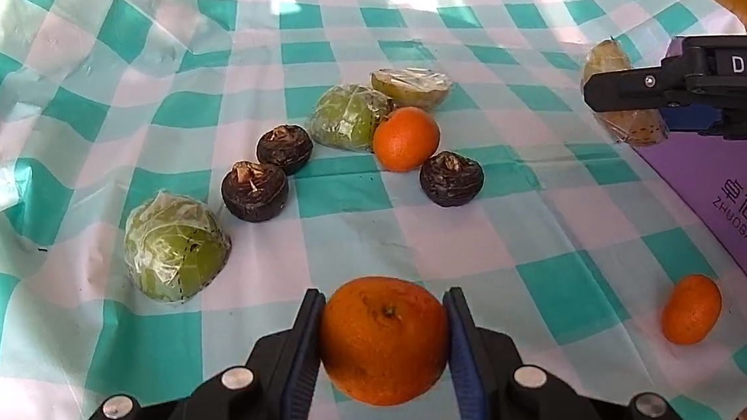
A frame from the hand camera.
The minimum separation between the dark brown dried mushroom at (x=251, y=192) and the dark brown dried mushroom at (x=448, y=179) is 8.1 centimetres.
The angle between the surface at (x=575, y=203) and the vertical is 90 degrees.
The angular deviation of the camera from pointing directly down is 47 degrees.
